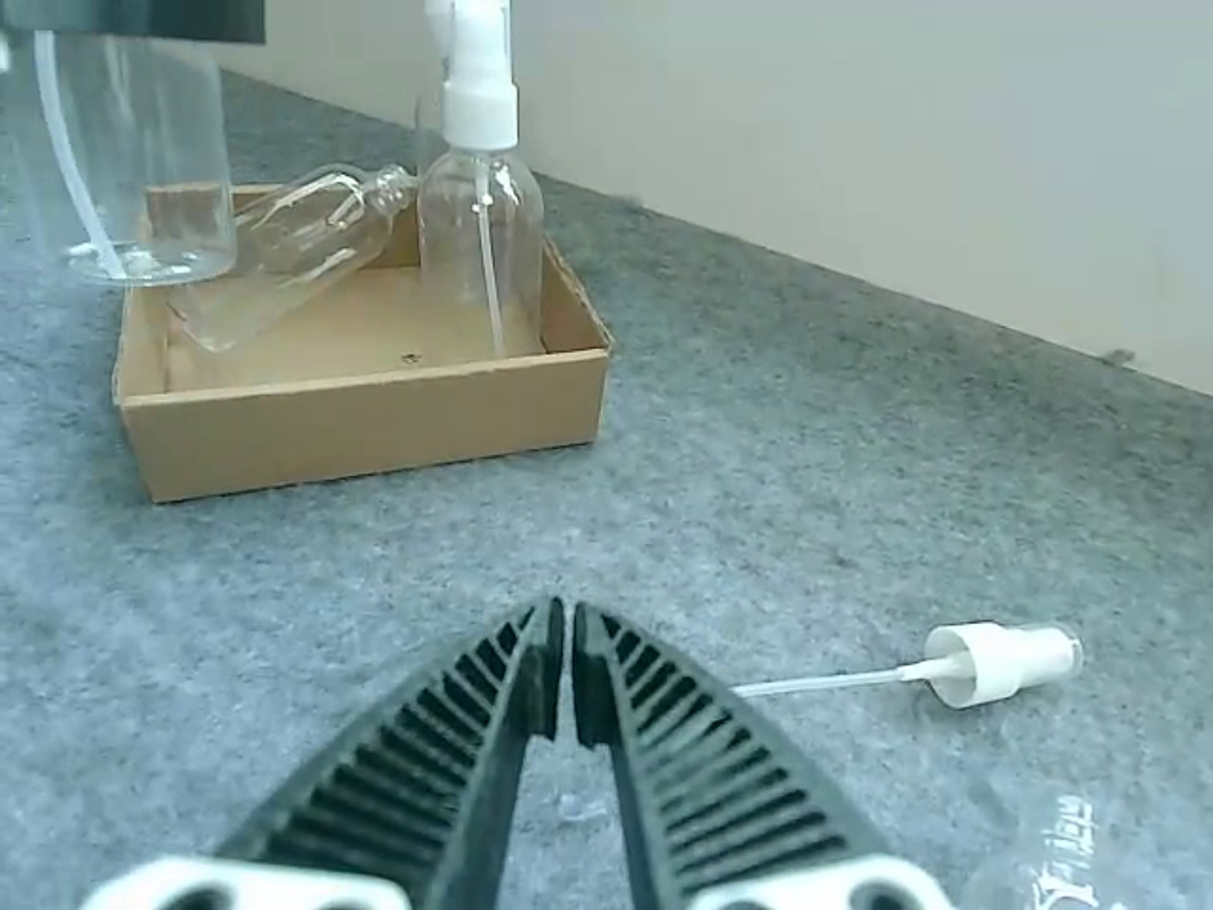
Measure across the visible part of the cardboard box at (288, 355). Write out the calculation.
True size ≈ 15.6 cm
Opposite edges: (113, 381), (594, 312)
Size in the image = sqrt((594 - 113)^2 + (381 - 312)^2) = 486 px
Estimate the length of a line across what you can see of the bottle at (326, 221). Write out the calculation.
True size ≈ 11.1 cm
Opposite edges: (180, 316), (405, 171)
Size in the image = sqrt((405 - 180)^2 + (316 - 171)^2) = 268 px
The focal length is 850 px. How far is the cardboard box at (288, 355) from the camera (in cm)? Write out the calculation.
Distance = focal length * true size / size in the image = 850 * 15.6 / 486 = 27.3 cm
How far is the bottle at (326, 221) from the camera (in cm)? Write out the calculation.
Distance = focal length * true size / size in the image = 850 * 11.1 / 268 = 35.2 cm
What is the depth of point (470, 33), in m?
0.246
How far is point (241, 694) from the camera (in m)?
0.226
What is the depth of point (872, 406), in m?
0.363
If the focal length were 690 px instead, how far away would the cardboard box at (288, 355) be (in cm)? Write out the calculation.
Distance = focal length * true size / size in the image = 690 * 15.6 / 486 = 22.1 cm
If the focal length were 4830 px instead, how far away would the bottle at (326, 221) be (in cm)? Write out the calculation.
Distance = focal length * true size / size in the image = 4830 * 11.1 / 268 = 200.0 cm
